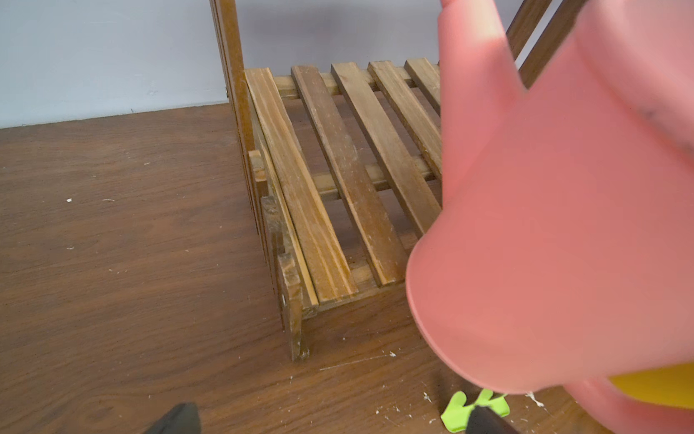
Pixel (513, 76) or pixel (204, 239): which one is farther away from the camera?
Pixel (204, 239)
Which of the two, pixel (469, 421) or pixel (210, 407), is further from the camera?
Pixel (210, 407)
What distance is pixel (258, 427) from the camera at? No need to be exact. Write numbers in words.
Two hundred forty-one millimetres
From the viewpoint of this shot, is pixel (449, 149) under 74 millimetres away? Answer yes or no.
No
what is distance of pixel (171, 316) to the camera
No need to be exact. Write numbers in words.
Two hundred eighty-two millimetres
